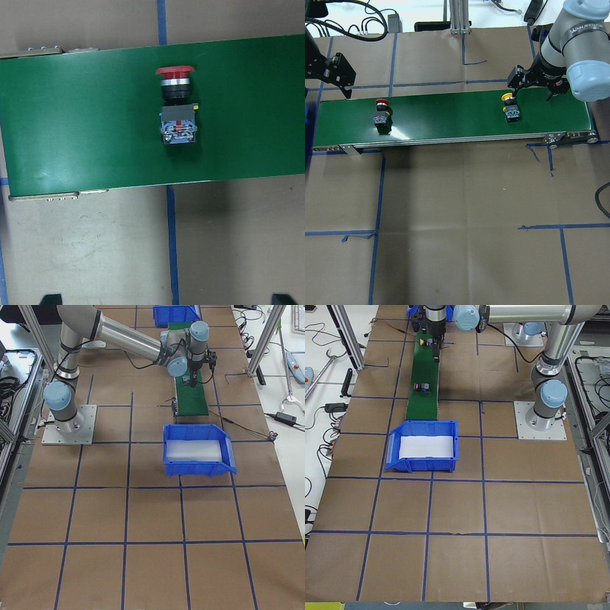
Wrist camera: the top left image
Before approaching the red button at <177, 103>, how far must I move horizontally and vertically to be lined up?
right by 0.023 meters / up by 0.114 meters
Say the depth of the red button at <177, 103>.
about 0.370 meters
